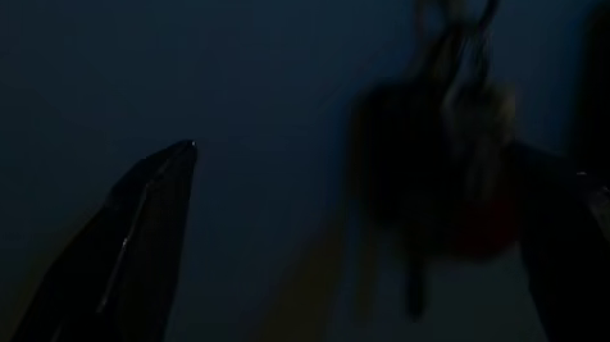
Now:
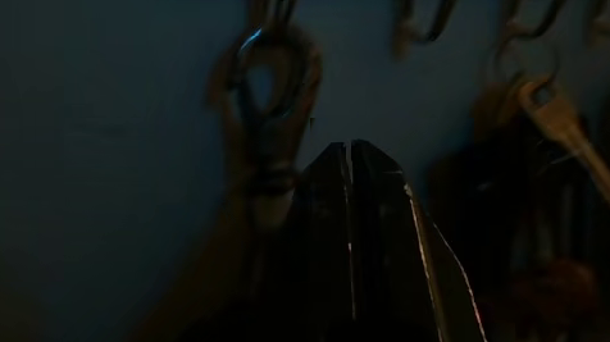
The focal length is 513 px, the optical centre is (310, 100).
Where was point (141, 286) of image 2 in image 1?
[345, 63]
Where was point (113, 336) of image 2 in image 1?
[317, 103]
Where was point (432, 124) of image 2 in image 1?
out of view
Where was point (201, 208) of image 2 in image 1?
[403, 2]
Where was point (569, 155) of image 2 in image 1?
out of view
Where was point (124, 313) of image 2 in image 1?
[329, 84]
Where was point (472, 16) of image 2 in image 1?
out of view
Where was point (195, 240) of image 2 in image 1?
[394, 30]
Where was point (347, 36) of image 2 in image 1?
out of view
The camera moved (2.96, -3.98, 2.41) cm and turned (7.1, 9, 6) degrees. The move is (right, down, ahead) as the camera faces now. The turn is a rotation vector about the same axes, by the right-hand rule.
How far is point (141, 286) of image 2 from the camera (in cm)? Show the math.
In image 1: (345, 63)
Lens distortion: small
With the camera's turn undone = (345, 63) rotated by (-7.1, -9, -6) degrees = (264, 127)
Shift in y = 127 - 286 = -159 px
Pixels from centre = 127 - 100 = 27 px
Depth = (focal length * move down - pixels from centre * move ahead) / shift = (513 * (-3.98) - 27 * 2.41) / (-159) = (-2041.74 - 65.07) / (-159) = -2106.81 / (-159) = 13.3 cm
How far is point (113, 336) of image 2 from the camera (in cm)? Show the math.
In image 1: (317, 103)
Lens distortion: small
With the camera's turn undone = (317, 103) rotated by (-7.1, -9, -6) degrees = (239, 171)
Shift in y = 171 - 336 = -165 px
Pixels from centre = 171 - 100 = 71 px
Depth = (focal length * move down - pixels from centre * move ahead) / shift = (513 * (-3.98) - 71 * 2.41) / (-165) = (-2041.74 - 171.11) / (-165) = -2212.85 / (-165) = 13.4 cm
